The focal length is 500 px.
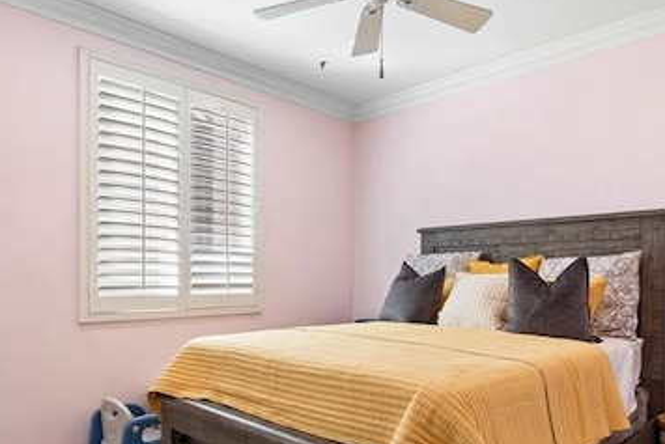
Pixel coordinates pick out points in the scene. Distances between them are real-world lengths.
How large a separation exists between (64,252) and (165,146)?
906 millimetres

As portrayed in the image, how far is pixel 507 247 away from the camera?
3372 millimetres

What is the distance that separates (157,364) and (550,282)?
2.42 m

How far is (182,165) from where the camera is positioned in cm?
333

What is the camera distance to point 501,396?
1.40 meters

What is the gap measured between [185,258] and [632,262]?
2688 mm

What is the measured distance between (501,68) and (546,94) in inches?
15.3

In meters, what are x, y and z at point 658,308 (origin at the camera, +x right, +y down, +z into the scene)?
(1.81, 0.49, 2.71)

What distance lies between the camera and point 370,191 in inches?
175

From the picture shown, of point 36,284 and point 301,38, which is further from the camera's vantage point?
point 301,38

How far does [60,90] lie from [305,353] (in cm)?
212

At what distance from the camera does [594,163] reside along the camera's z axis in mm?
3130

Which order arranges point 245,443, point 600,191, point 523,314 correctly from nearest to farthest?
point 245,443, point 523,314, point 600,191

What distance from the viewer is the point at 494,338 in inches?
87.2

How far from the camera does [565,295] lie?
7.87ft

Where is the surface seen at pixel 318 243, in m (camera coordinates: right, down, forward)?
(-0.12, 0.20, 4.22)

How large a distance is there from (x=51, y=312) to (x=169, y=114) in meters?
1.41

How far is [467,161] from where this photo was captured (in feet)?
12.4

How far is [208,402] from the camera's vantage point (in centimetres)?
201

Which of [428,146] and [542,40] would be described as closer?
[542,40]

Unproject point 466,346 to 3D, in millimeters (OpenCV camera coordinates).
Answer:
(550, 518, 1997)

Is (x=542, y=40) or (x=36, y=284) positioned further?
(x=542, y=40)

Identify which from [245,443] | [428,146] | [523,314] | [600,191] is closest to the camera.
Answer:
[245,443]
